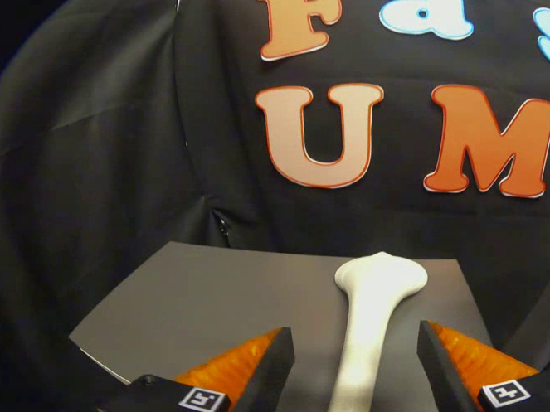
how far apart pixel x=386, y=94 and pixel x=285, y=44
1) 170 millimeters
2) 87 millimeters
3) 333 millimeters
3
Can you tell how much farther the camera is from pixel x=326, y=151 than from the grey desk at pixel x=190, y=310?
1) 401 millimeters
2) 1109 millimeters
3) 790 millimeters
4) 562 millimeters
1
Estimate how far from the lens pixel x=455, y=159 is.
1) 568 millimeters
2) 1223 millimeters
1
Could you check which is nearer to the camera, pixel x=192, y=274 or pixel x=285, y=44?
1) pixel x=192, y=274
2) pixel x=285, y=44
1
